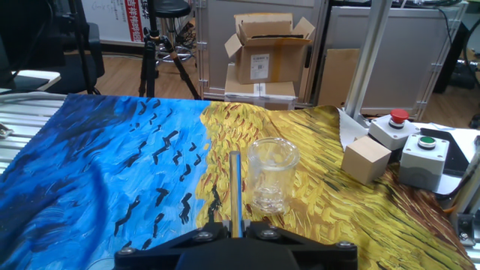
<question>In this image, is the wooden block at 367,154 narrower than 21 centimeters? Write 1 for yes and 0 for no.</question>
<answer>1</answer>
